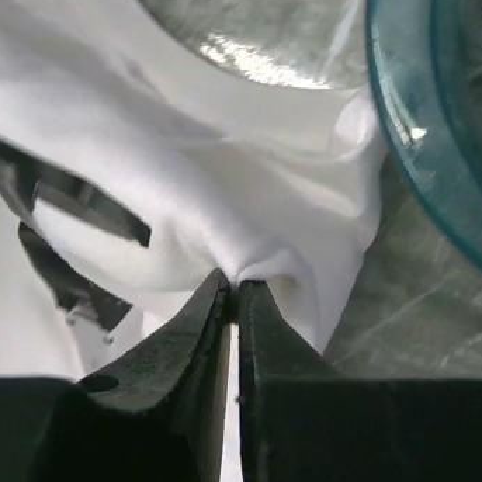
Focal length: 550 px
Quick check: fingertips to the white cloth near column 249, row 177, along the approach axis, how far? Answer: About 0.074 meters
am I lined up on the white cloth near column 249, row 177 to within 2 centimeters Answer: No
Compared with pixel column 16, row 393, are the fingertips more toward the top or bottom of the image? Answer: Top
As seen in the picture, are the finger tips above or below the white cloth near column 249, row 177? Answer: Below
